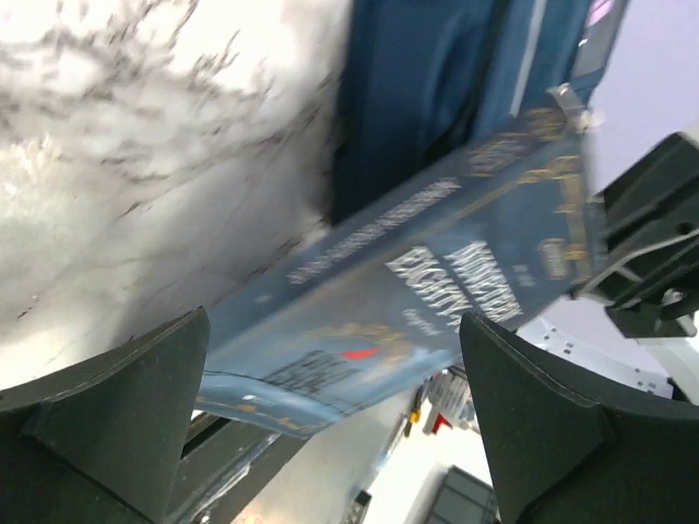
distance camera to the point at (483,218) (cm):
16
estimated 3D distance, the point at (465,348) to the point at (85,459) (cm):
11
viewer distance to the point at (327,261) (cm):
17
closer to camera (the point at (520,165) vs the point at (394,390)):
point at (520,165)
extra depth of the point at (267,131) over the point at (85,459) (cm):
14
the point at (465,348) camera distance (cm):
14
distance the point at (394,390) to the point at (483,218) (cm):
15
